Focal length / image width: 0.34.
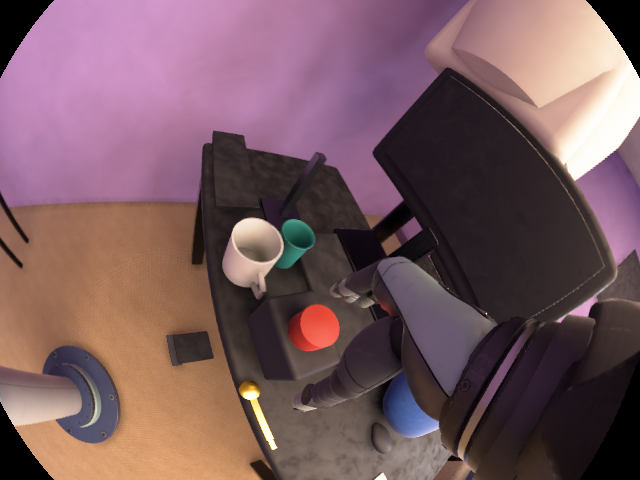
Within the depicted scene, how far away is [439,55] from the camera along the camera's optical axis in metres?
0.38

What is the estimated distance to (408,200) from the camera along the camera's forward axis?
1.777 ft

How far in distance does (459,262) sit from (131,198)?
1683mm

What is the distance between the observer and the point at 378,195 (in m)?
2.12

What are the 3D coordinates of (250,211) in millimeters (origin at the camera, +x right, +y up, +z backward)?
(-185, 76, -551)

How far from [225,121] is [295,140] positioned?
1.459 feet

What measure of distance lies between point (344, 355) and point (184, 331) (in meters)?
1.11

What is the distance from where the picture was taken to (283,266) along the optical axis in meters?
0.50

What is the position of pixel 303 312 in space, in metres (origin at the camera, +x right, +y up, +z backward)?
(-0.021, -0.094, -0.269)

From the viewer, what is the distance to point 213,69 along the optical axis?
659 millimetres

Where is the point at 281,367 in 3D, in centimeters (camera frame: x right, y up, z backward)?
(-5.6, -18.5, -27.3)

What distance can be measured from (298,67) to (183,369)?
61.17 inches

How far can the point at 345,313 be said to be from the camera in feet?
1.65

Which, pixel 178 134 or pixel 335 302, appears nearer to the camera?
pixel 335 302

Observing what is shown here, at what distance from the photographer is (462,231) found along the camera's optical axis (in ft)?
1.37

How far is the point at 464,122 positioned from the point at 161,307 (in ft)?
4.61

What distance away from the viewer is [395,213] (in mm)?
802

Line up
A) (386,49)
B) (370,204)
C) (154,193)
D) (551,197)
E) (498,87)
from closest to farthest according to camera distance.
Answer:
1. (551,197)
2. (498,87)
3. (386,49)
4. (154,193)
5. (370,204)

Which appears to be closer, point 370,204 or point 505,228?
point 505,228

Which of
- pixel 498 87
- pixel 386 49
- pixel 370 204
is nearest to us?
pixel 498 87

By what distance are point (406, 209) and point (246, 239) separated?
58.9 cm

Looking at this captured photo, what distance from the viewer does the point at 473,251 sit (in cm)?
39.5
